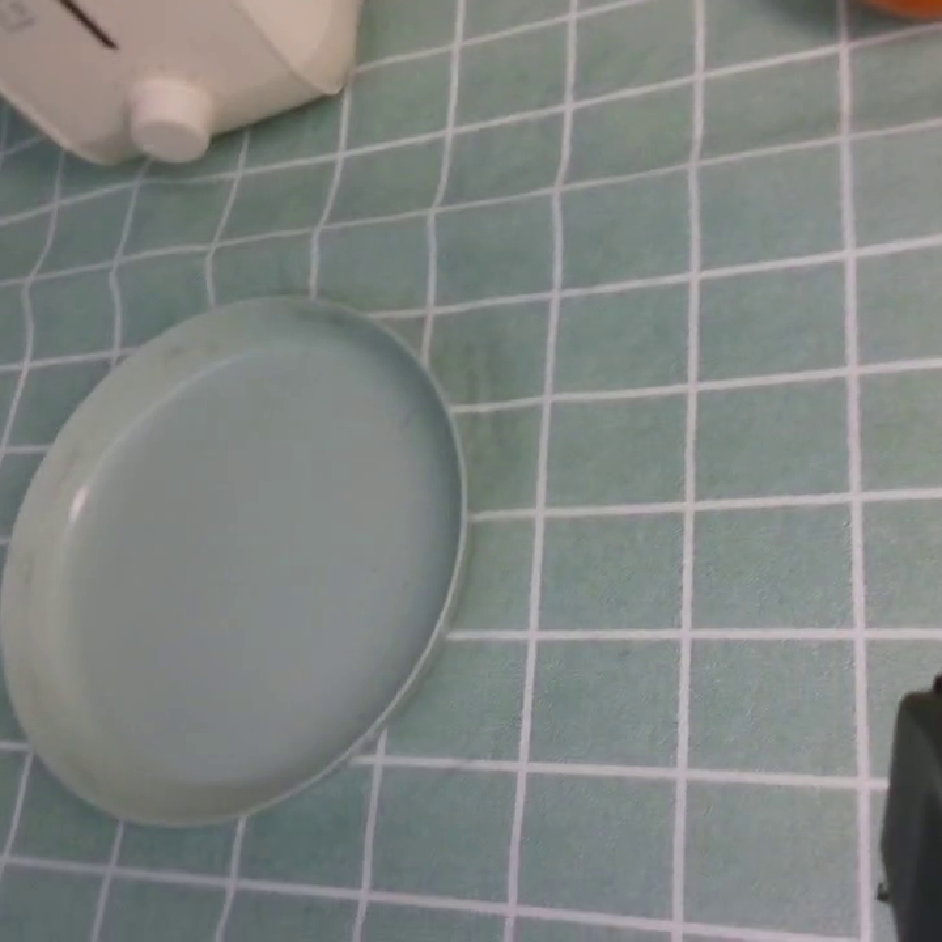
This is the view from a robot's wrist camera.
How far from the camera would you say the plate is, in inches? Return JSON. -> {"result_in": 16.5}
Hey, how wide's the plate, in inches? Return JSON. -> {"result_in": 7.4}
